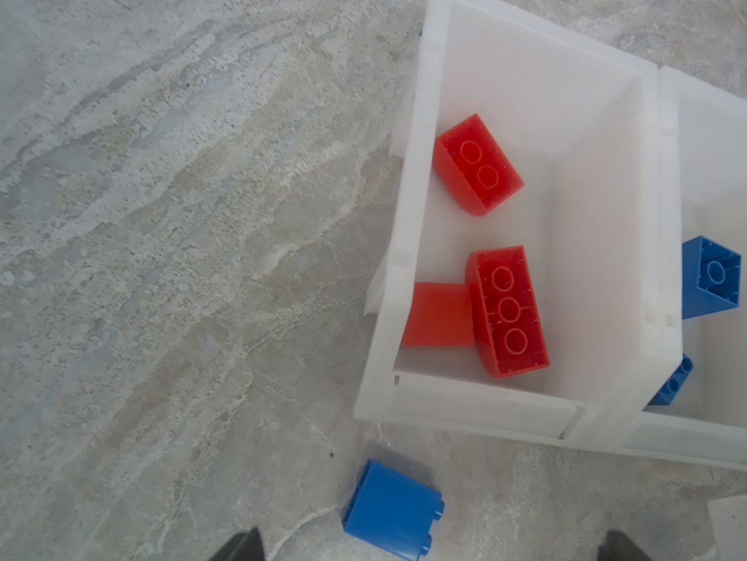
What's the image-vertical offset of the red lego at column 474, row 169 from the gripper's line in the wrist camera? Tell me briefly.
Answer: Shift 4.7 cm up to line up.
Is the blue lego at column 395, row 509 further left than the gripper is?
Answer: Yes
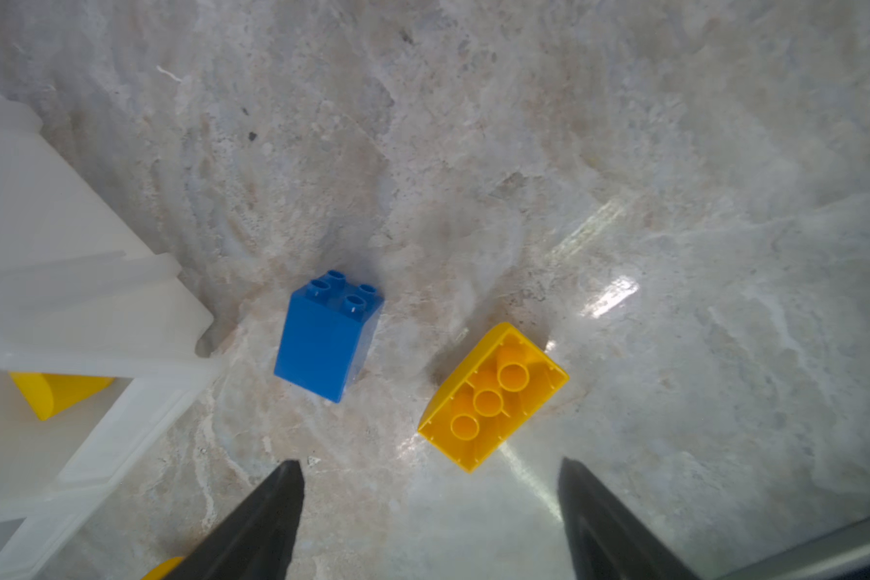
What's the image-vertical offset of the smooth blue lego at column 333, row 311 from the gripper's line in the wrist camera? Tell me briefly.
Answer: Shift 2.3 cm up to line up.
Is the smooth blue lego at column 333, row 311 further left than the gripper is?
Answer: Yes
